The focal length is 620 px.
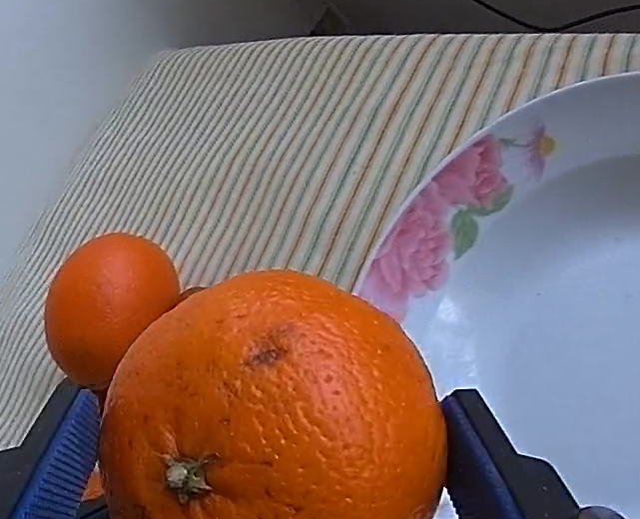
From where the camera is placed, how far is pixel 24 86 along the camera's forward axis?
1.370ft

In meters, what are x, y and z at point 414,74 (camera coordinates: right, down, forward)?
(0.047, -0.090, 0.289)

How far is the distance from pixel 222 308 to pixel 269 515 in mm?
38

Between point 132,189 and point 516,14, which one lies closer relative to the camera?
point 132,189

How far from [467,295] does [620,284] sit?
51mm

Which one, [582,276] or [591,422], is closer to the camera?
[591,422]

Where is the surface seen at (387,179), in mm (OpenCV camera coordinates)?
(30, -35, 264)

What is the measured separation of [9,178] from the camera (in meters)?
0.42

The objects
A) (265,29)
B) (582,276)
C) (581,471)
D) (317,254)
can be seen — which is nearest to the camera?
(581,471)

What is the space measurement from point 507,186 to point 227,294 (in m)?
0.12

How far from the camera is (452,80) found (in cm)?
27.5

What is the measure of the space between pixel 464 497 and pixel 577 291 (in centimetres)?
10.9

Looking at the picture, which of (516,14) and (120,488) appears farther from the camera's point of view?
(516,14)

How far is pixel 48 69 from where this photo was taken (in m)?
0.43

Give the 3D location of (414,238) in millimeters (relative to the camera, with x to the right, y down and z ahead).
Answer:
(32, -7, 205)

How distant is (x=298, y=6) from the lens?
23.44 inches

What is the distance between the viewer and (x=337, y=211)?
10.63 inches

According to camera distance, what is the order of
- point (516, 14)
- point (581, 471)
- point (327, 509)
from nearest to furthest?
point (327, 509), point (581, 471), point (516, 14)

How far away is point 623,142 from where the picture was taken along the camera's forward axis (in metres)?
0.18

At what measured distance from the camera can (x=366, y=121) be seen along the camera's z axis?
0.29m

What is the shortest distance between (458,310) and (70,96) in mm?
378

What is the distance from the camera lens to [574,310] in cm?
18.4
